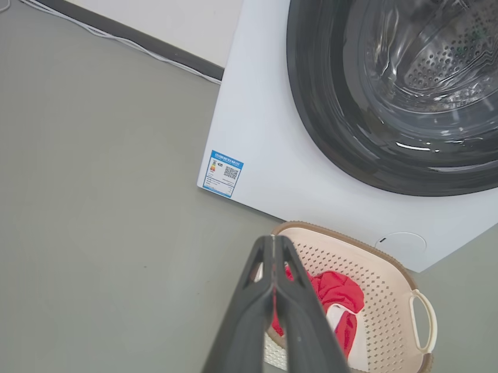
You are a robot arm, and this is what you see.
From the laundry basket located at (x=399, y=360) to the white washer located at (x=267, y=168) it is 45.9 cm.
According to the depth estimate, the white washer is 64.1 cm from the camera.
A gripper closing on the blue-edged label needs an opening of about 7.7 cm.
